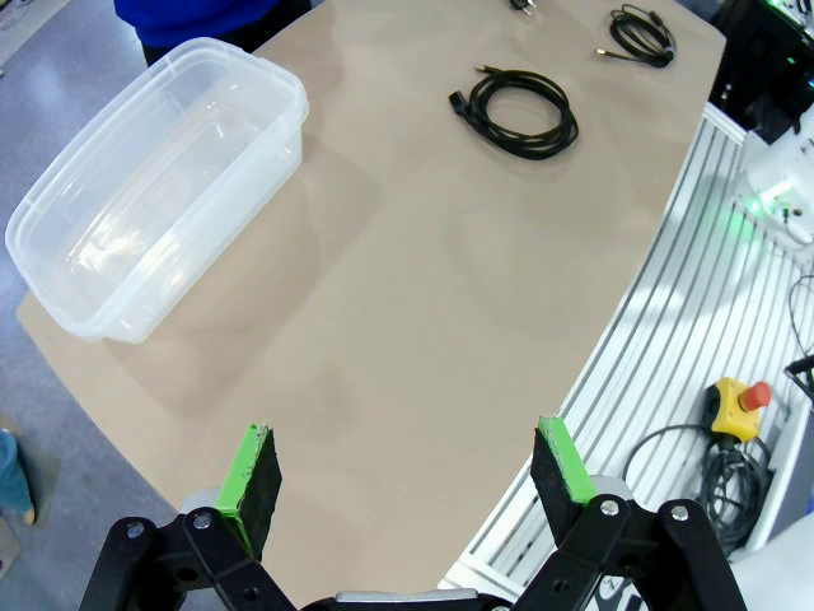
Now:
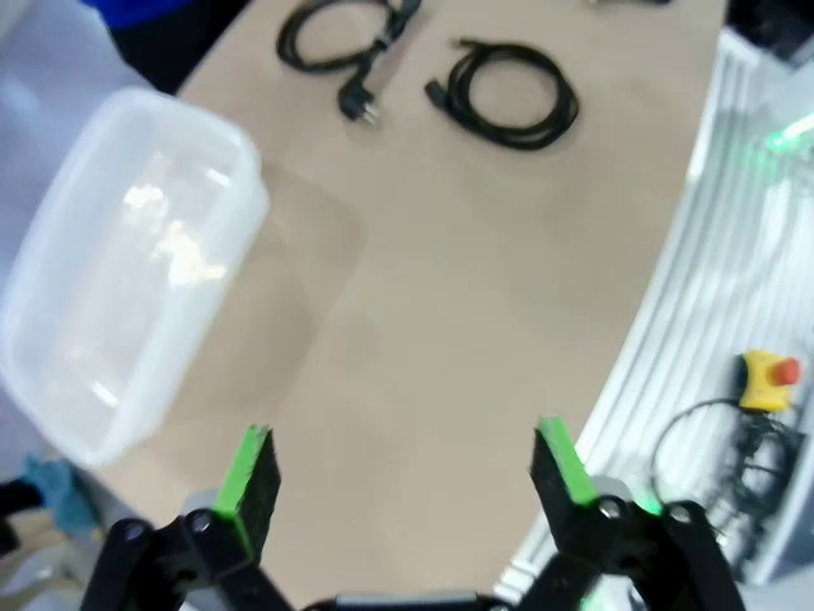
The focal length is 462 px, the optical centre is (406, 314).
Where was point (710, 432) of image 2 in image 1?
[679, 457]
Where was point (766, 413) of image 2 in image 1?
[736, 441]
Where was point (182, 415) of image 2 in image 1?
[172, 334]
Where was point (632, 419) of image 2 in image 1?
[604, 432]
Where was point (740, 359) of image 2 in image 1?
[711, 389]
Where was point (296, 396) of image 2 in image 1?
[291, 329]
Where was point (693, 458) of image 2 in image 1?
[662, 480]
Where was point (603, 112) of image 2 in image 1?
[598, 141]
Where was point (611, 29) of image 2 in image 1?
[613, 80]
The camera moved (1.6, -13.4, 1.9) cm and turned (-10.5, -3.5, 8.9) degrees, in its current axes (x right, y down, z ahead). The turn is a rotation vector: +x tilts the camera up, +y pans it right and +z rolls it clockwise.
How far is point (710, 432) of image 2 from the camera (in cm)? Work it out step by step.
In image 1: (679, 457)
Lens distortion: too large to triangulate
Estimated depth ≈ 55.0 cm
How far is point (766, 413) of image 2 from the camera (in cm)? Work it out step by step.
In image 1: (736, 441)
Lens distortion: too large to triangulate
Estimated depth ≈ 52.3 cm
